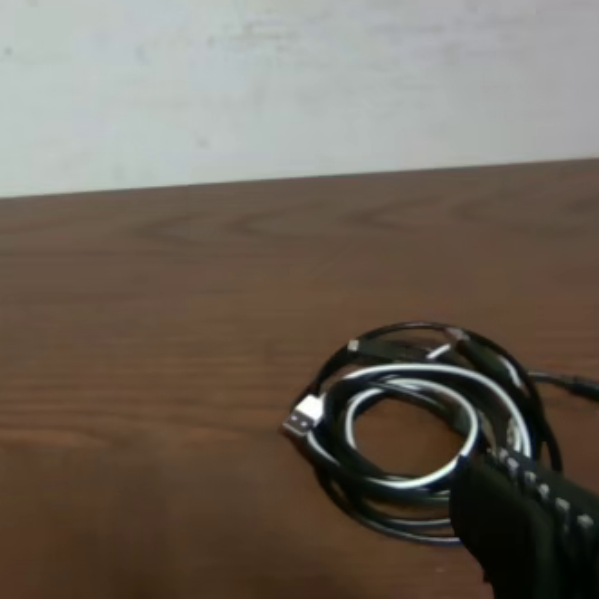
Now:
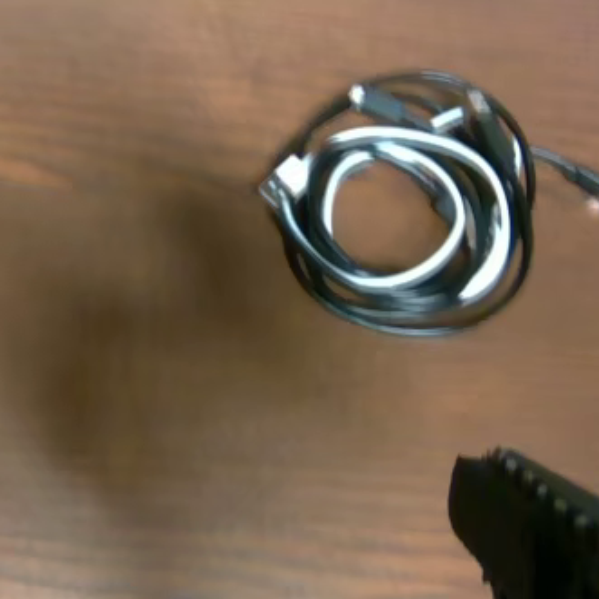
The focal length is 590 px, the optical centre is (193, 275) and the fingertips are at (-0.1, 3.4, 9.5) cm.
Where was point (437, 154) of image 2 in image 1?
[438, 378]
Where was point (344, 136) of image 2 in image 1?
[351, 375]
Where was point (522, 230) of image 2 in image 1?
[542, 432]
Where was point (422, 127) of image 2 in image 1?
[418, 360]
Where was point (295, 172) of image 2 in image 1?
[313, 406]
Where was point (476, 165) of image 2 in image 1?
[476, 380]
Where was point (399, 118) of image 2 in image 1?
[396, 357]
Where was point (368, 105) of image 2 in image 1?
[365, 351]
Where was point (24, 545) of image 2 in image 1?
out of view
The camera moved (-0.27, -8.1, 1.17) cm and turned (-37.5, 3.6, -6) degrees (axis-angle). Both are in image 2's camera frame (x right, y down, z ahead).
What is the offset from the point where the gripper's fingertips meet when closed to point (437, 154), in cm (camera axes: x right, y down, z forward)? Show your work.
In image 1: (438, 378)
Lens distortion: small
With the camera's turn undone = (438, 378) rotated by (37.5, -3.6, 6) degrees = (424, -3)
Disparity in y = -3 - 154 = -157 px
Pixels from centre = -3 - 275 = -278 px
Depth = (focal length · move down - pixels from centre · move ahead) / disparity = (590 · (-8.1) - (-278) · 1.17) / (-157) = (-4779 - (-325.26)) / (-157) = -4453.74 / (-157) = 28.4 cm
Right of the camera = (x - centre x) · depth / focal length = (437 - 193) · 28.4 / 590 = 11.7 cm
Down from the camera = (y - centre y) · depth / focal length = (154 - 275) · 28.4 / 590 = -5.8 cm
Offset = (right, down, depth) - fingertips = (11.7, -5.8, 28.4) - (-0.1, 3.4, 9.5) = (11.8, -9.2, 18.9) cm
Is that point where the fingertips would close? no
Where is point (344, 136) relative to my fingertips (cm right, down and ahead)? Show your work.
In image 1: (351, 375)
Lens distortion: small
With the camera's turn undone = (351, 375) rotated by (37.5, -3.6, 6) degrees = (335, -18)
Disparity in y = -18 - 136 = -154 px
Pixels from centre = -18 - 275 = -293 px
Depth = (focal length · move down - pixels from centre · move ahead) / disparity = (590 · (-8.1) - (-293) · 1.17) / (-154) = (-4779 - (-342.81)) / (-154) = -4436.19 / (-154) = 28.8 cm
Right of the camera = (x - centre x) · depth / focal length = (344 - 193) · 28.8 / 590 = 7.4 cm
Down from the camera = (y - centre y) · depth / focal length = (136 - 275) · 28.8 / 590 = -6.8 cm
Offset = (right, down, depth) - fingertips = (7.4, -6.8, 28.8) - (-0.1, 3.4, 9.5) = (7.5, -10.2, 19.3) cm
Is that point where the fingertips would close? no
